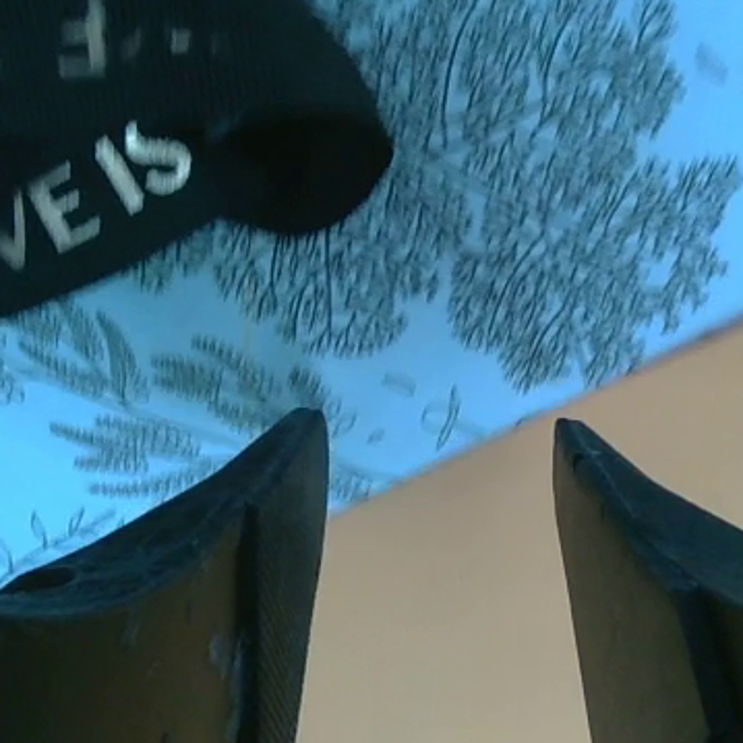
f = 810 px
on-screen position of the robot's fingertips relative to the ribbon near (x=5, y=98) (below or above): below
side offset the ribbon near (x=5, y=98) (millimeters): left: 52
